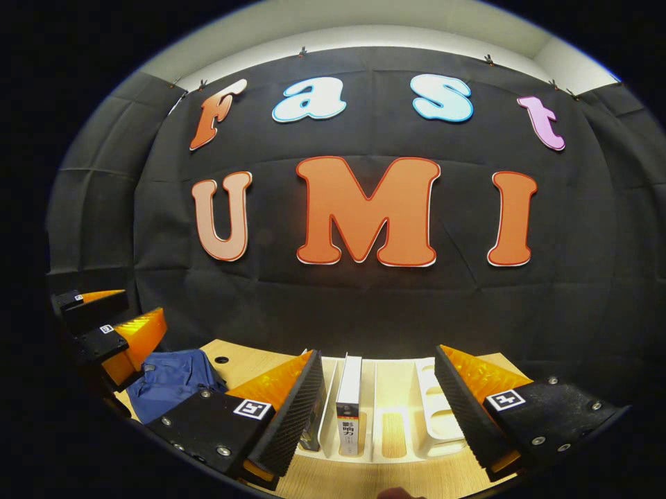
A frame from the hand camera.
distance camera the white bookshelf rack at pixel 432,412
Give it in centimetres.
24.2 cm

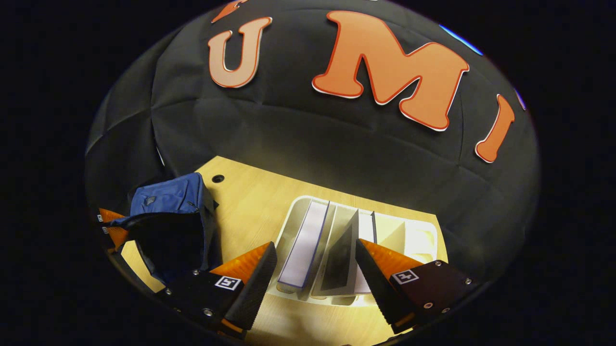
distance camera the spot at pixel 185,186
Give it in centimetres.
35.2 cm

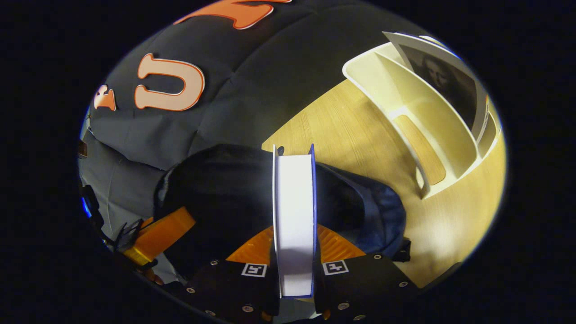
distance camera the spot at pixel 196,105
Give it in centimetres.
39.9 cm

